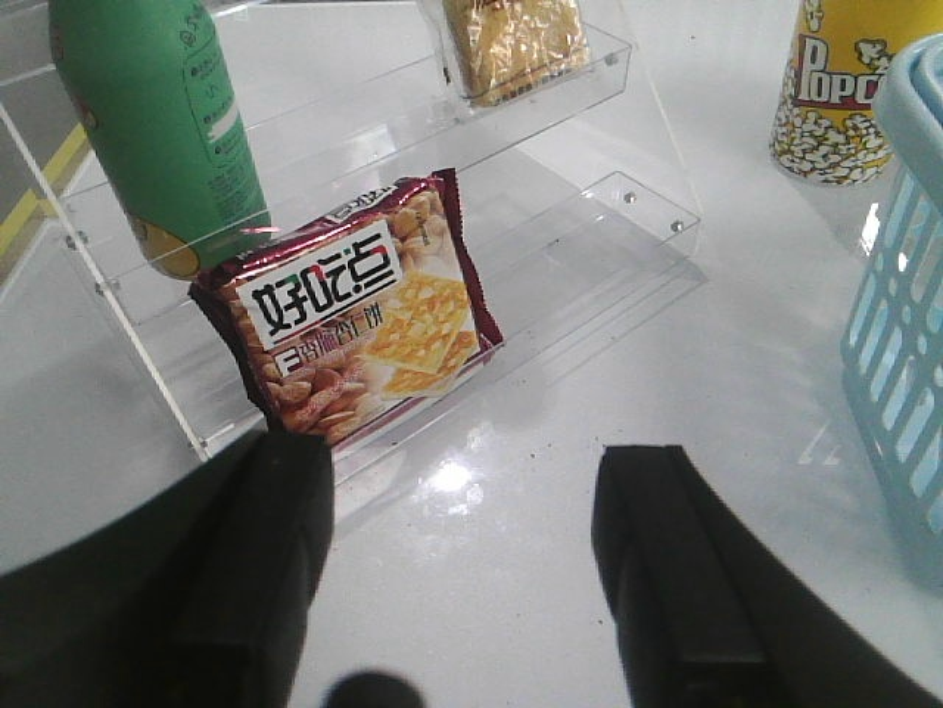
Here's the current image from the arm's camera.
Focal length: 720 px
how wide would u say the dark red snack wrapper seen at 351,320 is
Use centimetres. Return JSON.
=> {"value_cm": 13.4}
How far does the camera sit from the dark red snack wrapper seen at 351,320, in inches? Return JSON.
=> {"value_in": 14.0}
